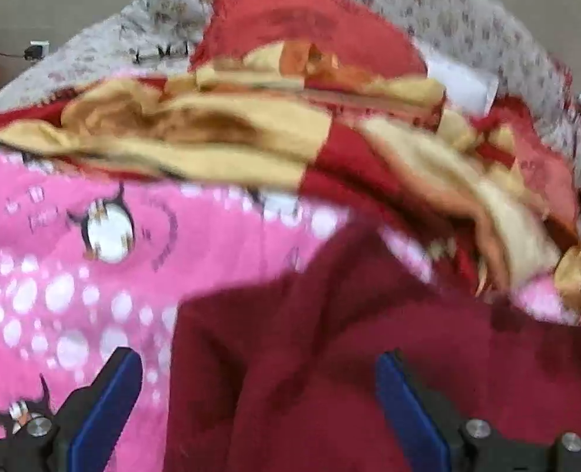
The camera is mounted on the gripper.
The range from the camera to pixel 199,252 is 0.209 metres.
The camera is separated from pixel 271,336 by 0.172 metres.
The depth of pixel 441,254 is 0.280 metres.
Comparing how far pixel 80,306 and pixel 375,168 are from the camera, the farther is pixel 375,168.
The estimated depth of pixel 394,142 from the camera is 0.327 metres.
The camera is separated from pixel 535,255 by 0.303 metres.
